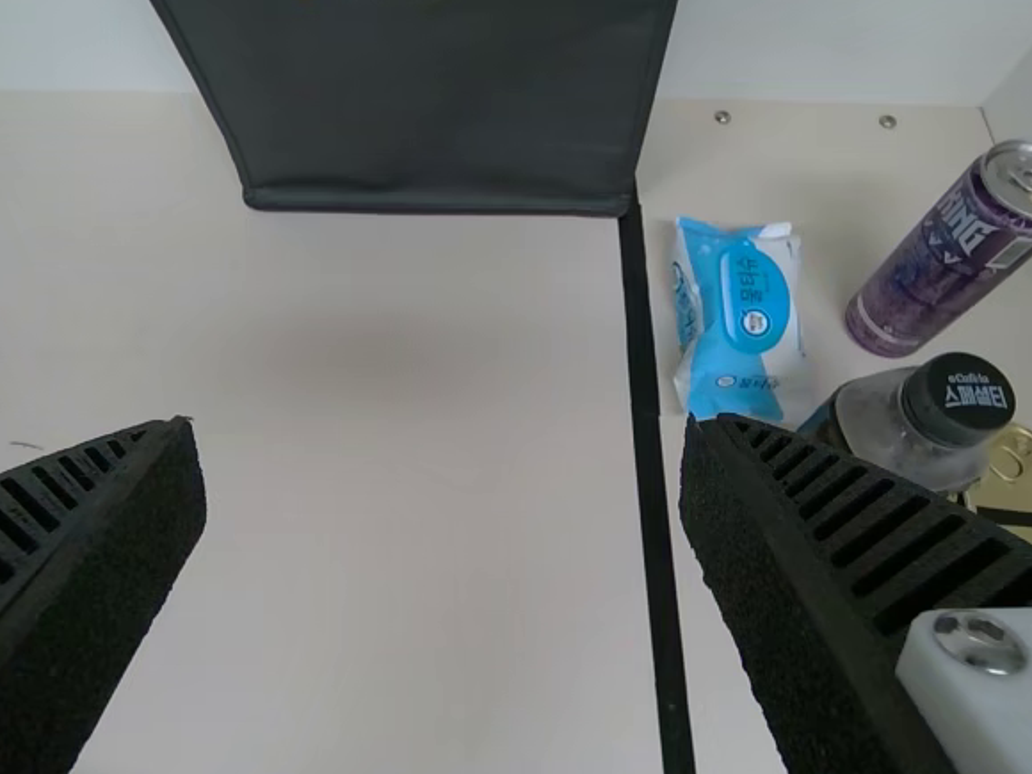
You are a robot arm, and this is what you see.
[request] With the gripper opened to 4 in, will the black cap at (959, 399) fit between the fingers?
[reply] yes
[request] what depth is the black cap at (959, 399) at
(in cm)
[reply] Close to 29.4 cm.
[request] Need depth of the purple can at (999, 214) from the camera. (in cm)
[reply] Close to 35.6 cm.
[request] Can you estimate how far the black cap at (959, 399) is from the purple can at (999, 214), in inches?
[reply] They're about 5.1 in apart.
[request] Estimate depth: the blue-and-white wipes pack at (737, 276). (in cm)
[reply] The depth is 44.6 cm.
